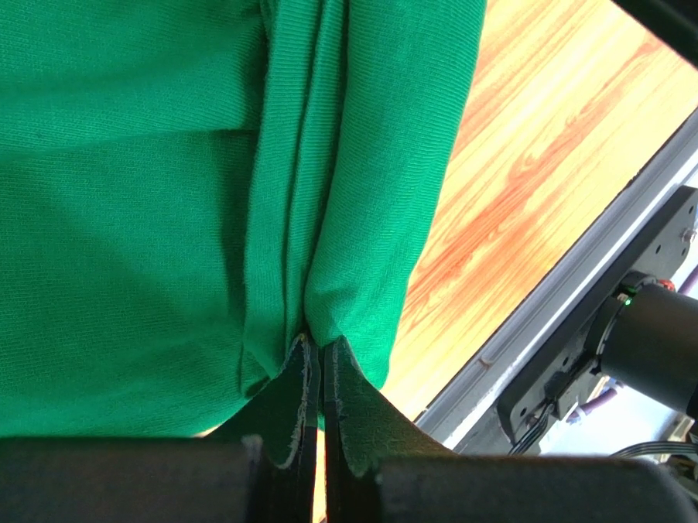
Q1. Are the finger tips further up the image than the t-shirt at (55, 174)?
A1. No.

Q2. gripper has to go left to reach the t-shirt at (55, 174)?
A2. Yes.

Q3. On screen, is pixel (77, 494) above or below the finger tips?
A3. Below.

